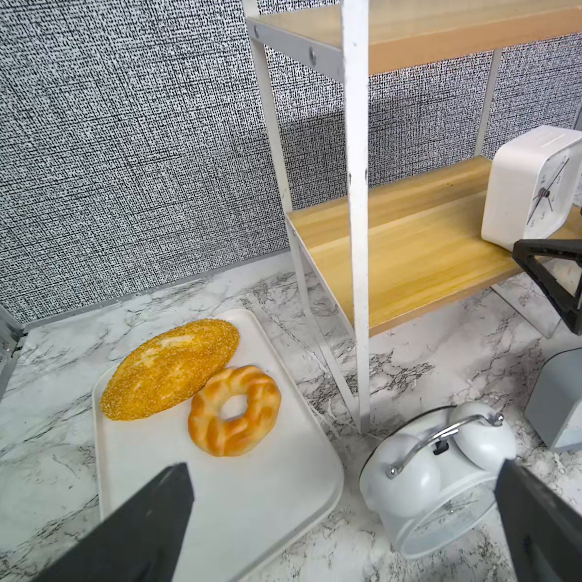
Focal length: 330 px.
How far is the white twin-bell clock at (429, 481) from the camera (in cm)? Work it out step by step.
Actual size ≈ 10.9 cm
Opposite edges: (378, 514), (511, 429)
Size in the image = sqrt((511 - 378)^2 + (514 - 429)^2) = 158 px
Depth = focal length * actual size / size in the image = 330 * 10.9 / 158 = 22.8 cm
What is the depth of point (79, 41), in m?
0.402
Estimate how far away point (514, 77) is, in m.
0.627
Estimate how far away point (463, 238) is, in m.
0.326
